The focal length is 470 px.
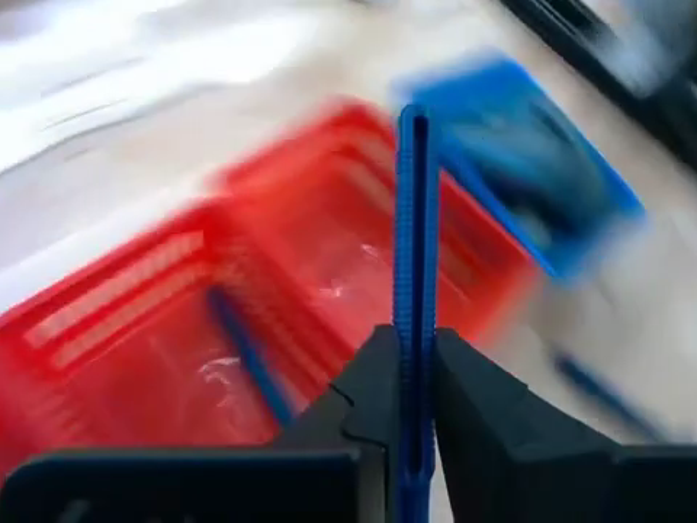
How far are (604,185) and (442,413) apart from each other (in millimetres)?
275

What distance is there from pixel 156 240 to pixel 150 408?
8.3 centimetres

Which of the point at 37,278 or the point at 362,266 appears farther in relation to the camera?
the point at 362,266

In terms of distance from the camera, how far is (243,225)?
0.738ft

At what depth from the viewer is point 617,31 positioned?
1.542 feet

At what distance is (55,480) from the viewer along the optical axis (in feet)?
0.12

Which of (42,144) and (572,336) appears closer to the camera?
(42,144)

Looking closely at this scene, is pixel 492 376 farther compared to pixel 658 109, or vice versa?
pixel 658 109

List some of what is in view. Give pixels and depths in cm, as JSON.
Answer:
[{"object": "thin blue razor", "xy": [413, 218], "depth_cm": 10.4}]

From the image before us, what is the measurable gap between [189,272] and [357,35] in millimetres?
259

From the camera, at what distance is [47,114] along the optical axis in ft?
0.95

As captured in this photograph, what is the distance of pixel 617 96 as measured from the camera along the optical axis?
17.72 inches

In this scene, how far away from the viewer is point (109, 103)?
0.30 metres

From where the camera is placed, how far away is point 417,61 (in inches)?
15.80

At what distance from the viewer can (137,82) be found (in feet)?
1.04

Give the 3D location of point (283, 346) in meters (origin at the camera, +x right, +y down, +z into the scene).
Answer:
(-0.035, 0.046, 0.255)

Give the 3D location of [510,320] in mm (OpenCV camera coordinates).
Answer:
(109, 40, 311)

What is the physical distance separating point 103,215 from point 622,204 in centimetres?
32.3
